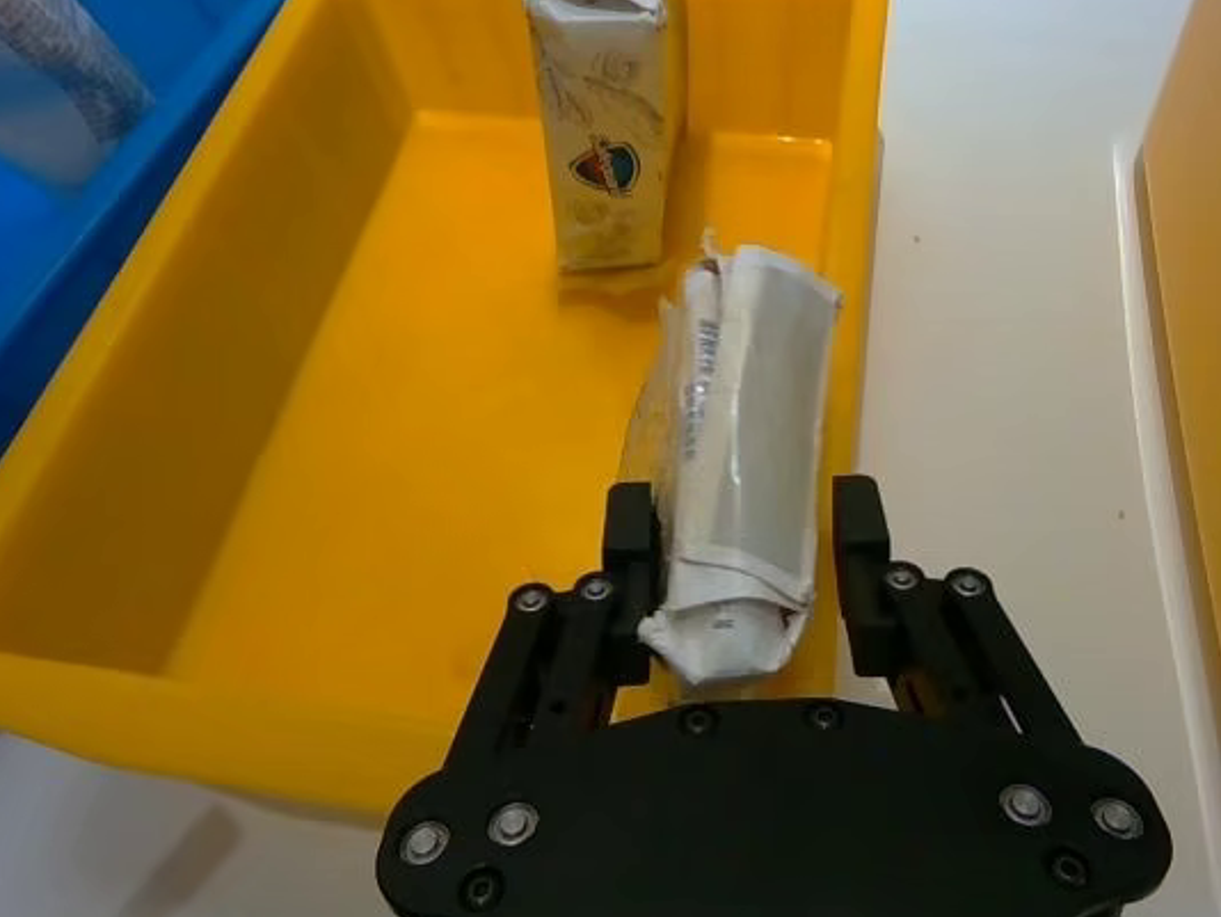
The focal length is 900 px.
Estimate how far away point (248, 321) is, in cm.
25.0
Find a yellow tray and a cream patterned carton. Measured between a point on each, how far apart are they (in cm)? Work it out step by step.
Yellow tray: pixel (245, 453), depth ≈ 25.4 cm
Cream patterned carton: pixel (741, 419), depth ≈ 13.4 cm
Gap in the image plane ≈ 13.7 cm
Depth gap = 25.4 − 13.4 = 12.0 cm
Straight-line distance = √(gap in the image plane² + depth gap²) = √(13.7² + 12.0²) = 18.2 cm
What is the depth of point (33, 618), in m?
0.19
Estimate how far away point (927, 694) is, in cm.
14.2
